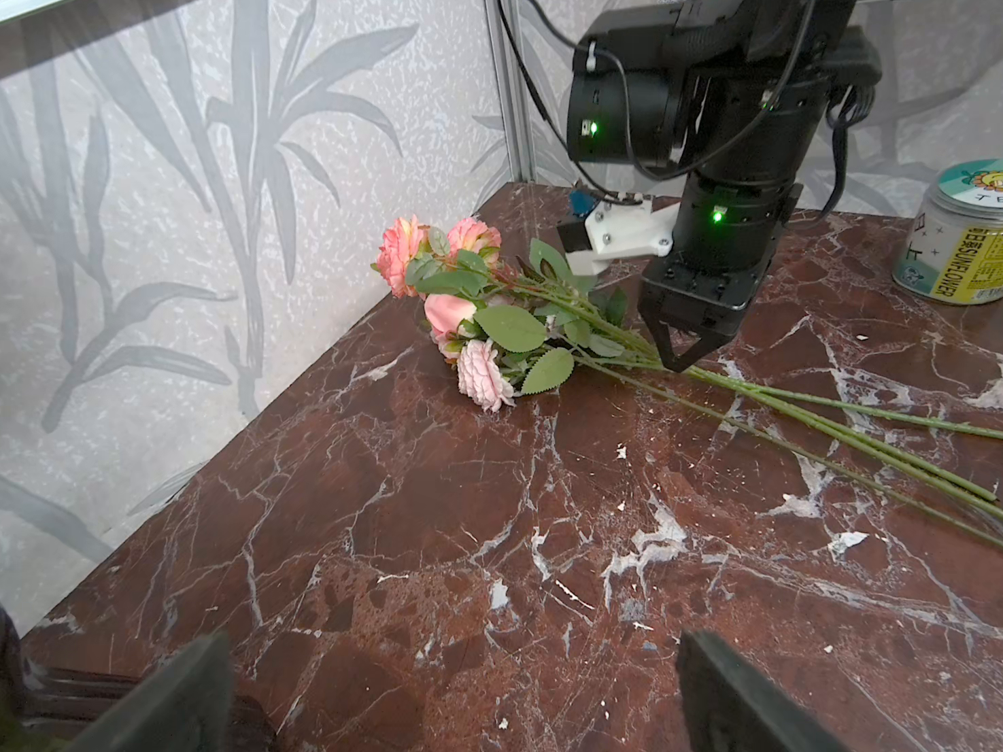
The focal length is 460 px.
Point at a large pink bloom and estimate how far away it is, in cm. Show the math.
Pixel: (481, 381)
Edges: (466, 344), (495, 411)
Apparent span = √((495 - 466)² + (411 - 344)²) = 73 px
Actual span ≈ 6.9 cm
Distance = focal length · actual span / apparent span = 460 · 6.9 / 73 = 43.5 cm
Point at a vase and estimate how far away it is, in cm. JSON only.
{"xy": [28, 704], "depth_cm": 20.0}
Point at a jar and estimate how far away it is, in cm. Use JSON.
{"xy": [994, 206], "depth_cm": 36.0}
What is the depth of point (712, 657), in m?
0.083
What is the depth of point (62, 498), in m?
0.453
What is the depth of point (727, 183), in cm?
25.8
